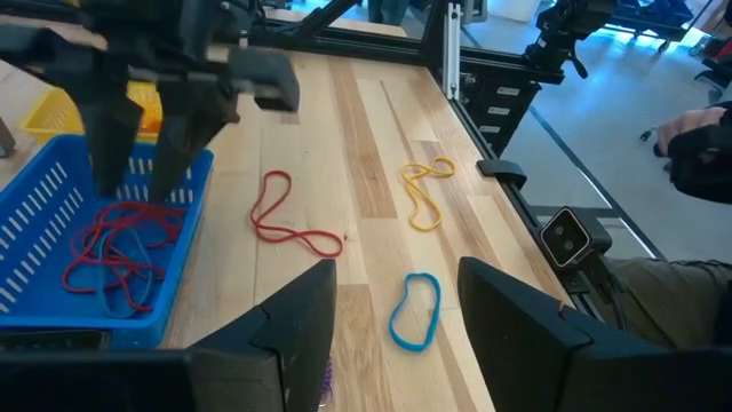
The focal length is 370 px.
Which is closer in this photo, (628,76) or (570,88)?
(570,88)

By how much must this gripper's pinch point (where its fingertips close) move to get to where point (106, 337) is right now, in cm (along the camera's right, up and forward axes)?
(-14.1, -4.5, 7.4)

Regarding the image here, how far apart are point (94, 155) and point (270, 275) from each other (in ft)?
0.461

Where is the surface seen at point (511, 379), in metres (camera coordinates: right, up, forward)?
(0.030, -0.035, 0.076)

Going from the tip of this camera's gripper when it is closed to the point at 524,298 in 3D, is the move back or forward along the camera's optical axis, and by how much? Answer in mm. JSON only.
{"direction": "back", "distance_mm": 32}

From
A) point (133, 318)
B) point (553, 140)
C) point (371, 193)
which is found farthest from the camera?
point (553, 140)

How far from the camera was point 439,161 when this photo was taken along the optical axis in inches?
17.64

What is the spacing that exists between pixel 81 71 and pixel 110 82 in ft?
0.060

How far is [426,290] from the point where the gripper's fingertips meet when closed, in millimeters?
209

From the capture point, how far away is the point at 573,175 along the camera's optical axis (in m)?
2.111

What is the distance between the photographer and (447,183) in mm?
421

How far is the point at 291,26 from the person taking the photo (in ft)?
1.935

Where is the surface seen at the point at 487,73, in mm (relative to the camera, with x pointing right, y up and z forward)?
(219, 249, 676)

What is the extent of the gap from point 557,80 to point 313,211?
0.611 m

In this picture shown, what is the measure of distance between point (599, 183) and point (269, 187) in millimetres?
2251

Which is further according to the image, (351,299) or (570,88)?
(570,88)

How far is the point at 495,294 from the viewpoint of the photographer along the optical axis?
8.2 centimetres

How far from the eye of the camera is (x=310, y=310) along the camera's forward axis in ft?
0.239

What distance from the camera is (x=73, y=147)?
273mm

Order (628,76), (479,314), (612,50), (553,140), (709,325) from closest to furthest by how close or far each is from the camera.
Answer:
1. (479,314)
2. (709,325)
3. (553,140)
4. (628,76)
5. (612,50)

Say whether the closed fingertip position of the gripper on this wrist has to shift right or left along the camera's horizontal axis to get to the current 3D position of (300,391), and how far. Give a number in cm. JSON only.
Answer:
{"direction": "left", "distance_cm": 2.3}

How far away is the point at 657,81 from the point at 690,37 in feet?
3.650

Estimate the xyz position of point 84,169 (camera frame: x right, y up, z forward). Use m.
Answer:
(-0.221, 0.031, 0.285)

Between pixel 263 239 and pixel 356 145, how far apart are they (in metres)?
0.176

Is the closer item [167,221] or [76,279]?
[76,279]

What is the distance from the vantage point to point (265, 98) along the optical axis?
25.5 centimetres

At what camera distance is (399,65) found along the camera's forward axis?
0.635 meters
